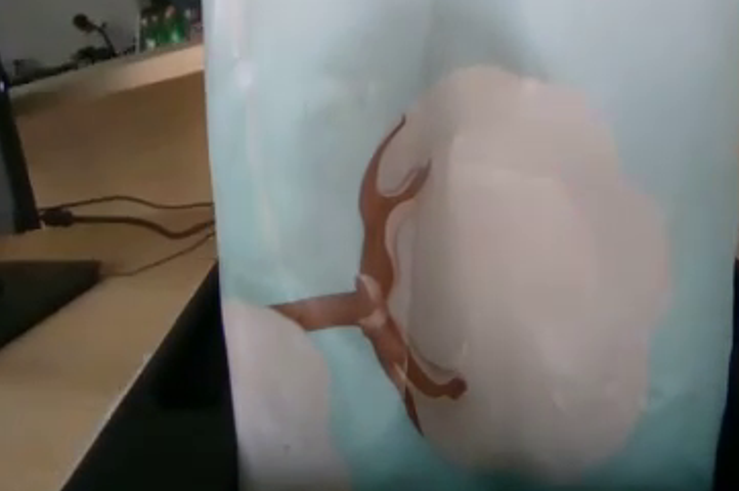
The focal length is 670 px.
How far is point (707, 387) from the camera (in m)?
0.076
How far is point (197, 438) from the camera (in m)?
0.077
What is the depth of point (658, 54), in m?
0.070
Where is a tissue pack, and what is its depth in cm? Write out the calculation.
Location: (473, 211)
Opposite edges: (218, 215), (737, 215)
Size in the image = 737 − 218 = 519 px
True size ≈ 5.9 cm
Depth = focal length × true size ÷ size in the image = 670 × 5.9 ÷ 519 = 7.6 cm
